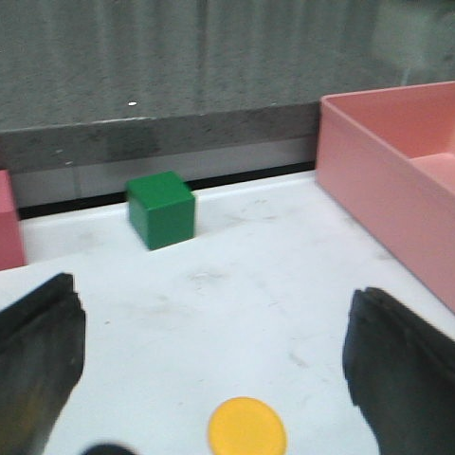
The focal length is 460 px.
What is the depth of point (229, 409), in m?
0.229
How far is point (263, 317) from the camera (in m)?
0.376
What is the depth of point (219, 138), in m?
0.476
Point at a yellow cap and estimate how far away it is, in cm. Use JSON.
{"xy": [245, 427], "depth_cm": 22.3}
